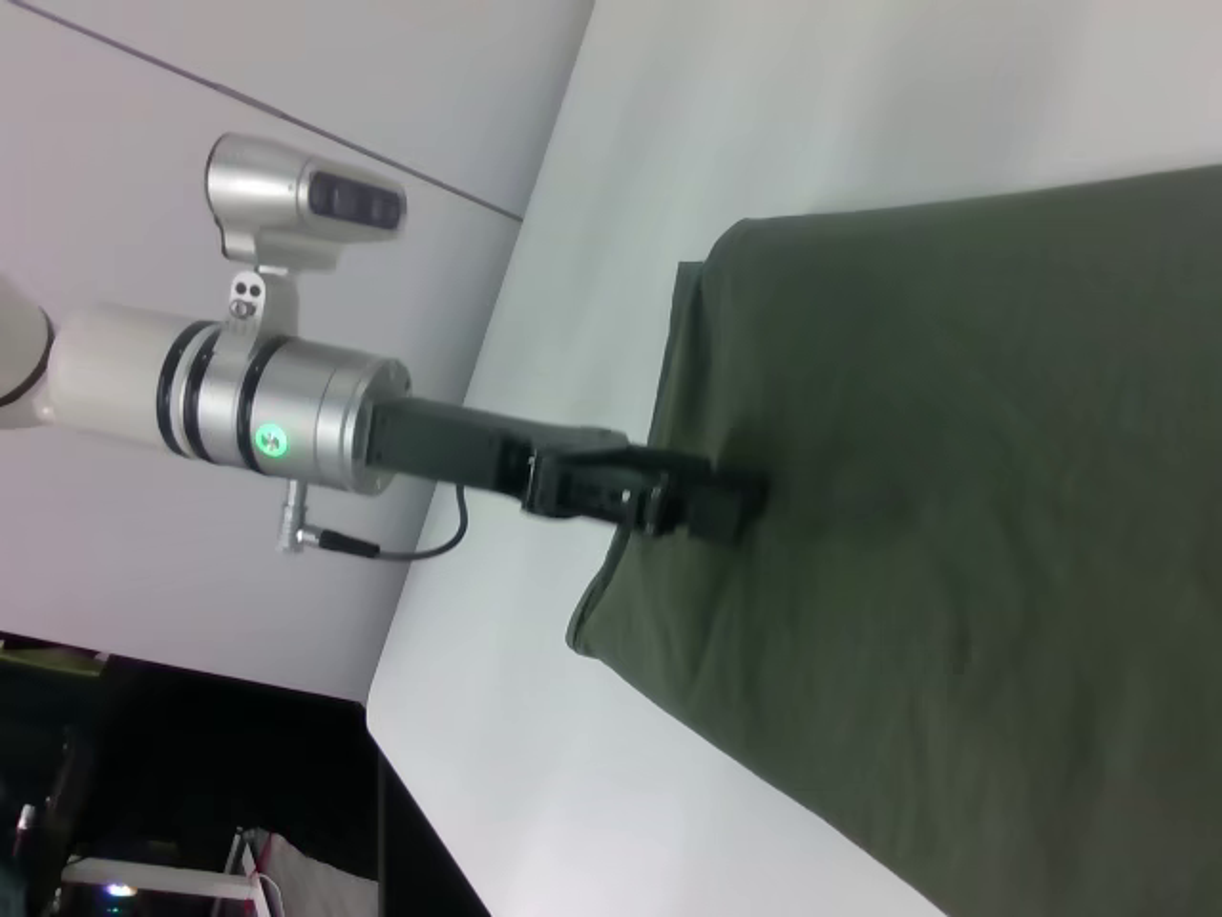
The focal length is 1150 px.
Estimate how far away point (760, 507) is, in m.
0.48
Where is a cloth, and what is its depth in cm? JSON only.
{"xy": [957, 644], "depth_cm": 37.1}
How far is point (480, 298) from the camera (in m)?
0.92
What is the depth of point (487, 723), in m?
0.69
